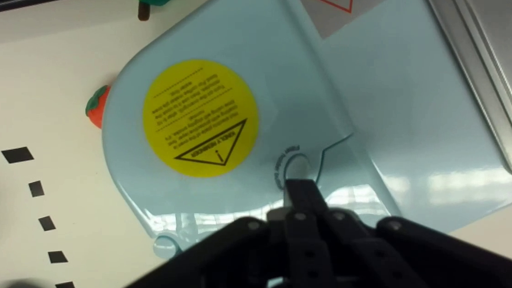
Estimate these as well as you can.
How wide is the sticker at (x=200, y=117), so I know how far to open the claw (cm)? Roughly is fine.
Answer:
Approx. 6 cm
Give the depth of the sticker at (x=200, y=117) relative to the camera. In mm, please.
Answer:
Approx. 184 mm
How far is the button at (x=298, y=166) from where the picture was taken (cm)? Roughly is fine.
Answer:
Approx. 18 cm
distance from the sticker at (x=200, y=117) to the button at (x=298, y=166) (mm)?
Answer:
Approx. 59 mm
